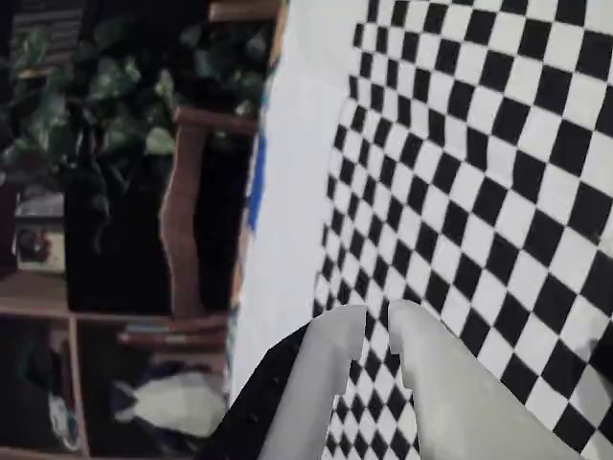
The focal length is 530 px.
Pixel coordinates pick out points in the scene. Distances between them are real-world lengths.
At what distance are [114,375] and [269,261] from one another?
3.288 ft

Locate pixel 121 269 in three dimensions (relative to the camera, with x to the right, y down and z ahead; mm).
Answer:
(-522, 102, 1128)

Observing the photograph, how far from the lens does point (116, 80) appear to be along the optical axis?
2.852 ft

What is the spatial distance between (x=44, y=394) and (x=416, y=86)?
1526 mm

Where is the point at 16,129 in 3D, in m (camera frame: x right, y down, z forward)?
(-0.670, -0.197, 0.851)

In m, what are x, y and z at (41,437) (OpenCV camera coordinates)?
(-0.982, 0.685, 1.282)

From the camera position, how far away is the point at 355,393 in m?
0.361

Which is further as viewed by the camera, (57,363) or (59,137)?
(57,363)

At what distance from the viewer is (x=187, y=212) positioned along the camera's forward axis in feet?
2.783

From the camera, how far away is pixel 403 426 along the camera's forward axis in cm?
29.7

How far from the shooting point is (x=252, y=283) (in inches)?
24.40

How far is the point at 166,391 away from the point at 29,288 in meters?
0.547

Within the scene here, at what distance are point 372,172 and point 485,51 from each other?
133 mm

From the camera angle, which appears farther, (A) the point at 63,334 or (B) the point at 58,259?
(A) the point at 63,334

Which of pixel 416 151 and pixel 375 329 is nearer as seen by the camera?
pixel 416 151

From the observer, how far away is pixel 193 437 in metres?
1.337

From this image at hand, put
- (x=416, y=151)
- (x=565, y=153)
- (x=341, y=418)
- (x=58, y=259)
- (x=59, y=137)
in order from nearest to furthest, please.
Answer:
(x=565, y=153) < (x=416, y=151) < (x=341, y=418) < (x=59, y=137) < (x=58, y=259)

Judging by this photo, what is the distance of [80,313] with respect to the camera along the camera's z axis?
120.9 cm

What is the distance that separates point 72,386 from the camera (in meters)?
1.264

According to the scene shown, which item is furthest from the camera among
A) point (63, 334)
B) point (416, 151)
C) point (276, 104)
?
point (63, 334)

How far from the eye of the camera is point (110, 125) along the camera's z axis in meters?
0.918

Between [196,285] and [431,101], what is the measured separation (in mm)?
644

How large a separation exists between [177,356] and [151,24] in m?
0.941
